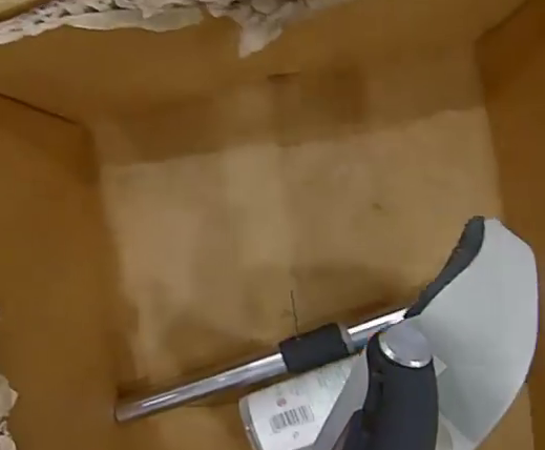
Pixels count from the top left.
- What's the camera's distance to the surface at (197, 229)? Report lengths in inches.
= 11
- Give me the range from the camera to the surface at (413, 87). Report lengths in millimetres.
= 275
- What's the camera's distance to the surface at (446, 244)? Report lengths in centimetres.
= 28
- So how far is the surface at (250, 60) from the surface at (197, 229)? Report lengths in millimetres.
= 105
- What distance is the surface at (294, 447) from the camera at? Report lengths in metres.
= 0.25
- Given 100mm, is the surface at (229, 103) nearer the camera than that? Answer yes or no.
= No
